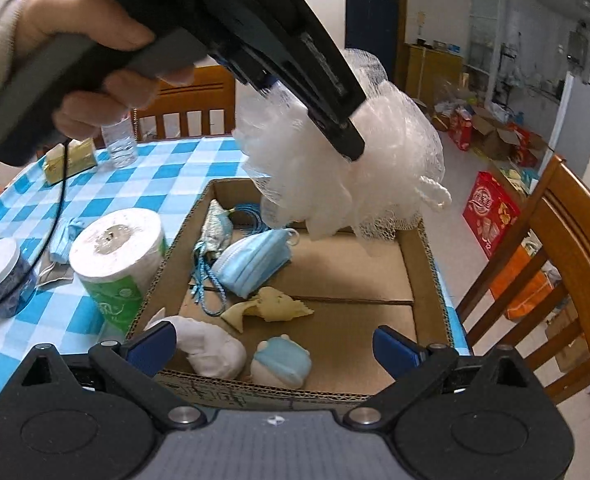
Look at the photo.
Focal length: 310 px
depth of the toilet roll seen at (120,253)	24.0 centimetres.
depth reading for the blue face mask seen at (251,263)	30.7 centimetres.
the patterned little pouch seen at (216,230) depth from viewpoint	34.3 centimetres.
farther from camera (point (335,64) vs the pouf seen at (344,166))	The pouf seen at (344,166).
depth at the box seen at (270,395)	18.7 centimetres.
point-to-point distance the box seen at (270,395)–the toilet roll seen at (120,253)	17.6 centimetres.
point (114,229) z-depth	26.4 centimetres.
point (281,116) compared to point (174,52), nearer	Point (174,52).
